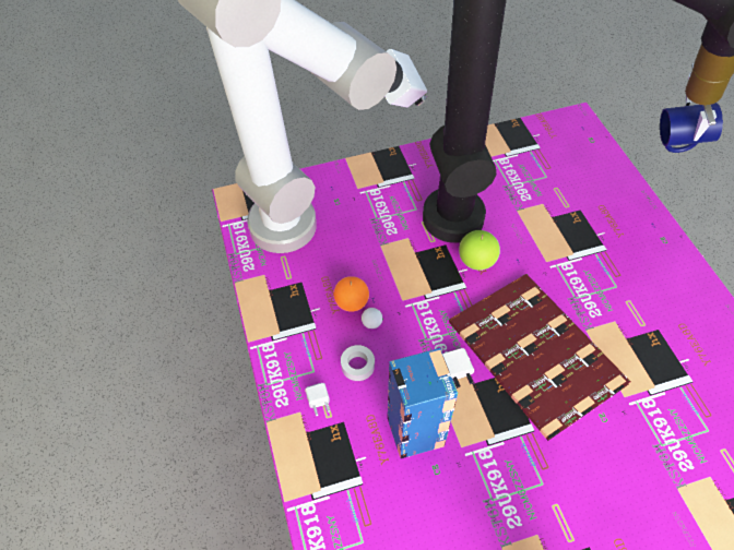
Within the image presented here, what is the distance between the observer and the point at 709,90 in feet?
3.316

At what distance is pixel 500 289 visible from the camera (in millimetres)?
1101

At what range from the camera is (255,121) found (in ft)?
3.049

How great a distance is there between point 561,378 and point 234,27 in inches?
27.47

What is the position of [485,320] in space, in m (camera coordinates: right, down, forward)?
(0.197, 0.076, 1.067)

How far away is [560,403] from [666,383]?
0.179 meters

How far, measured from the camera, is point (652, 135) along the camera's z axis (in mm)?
2463

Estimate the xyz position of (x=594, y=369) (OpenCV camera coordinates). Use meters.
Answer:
(0.360, 0.150, 1.014)

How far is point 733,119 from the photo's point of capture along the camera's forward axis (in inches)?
98.72

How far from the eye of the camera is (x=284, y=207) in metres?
1.074

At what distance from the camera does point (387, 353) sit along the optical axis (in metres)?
1.047

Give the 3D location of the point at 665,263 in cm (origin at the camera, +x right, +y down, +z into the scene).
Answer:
(53.0, -2.0, 114.1)

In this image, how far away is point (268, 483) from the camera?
173.1cm

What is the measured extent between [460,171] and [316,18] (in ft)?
1.061

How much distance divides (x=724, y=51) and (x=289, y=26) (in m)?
0.627

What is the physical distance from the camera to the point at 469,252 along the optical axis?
1.096 metres

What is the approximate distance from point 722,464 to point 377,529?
20.17 inches

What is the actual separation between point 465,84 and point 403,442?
0.511 meters
